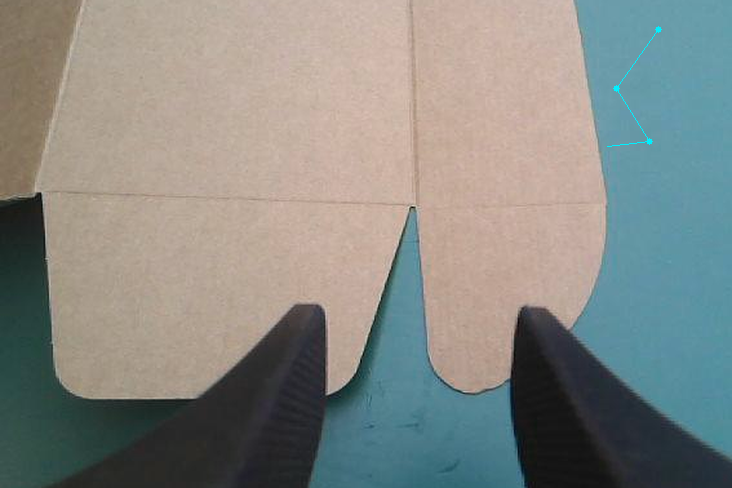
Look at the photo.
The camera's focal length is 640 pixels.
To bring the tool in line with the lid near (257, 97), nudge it left.
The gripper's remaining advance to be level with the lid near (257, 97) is 24.7 centimeters.
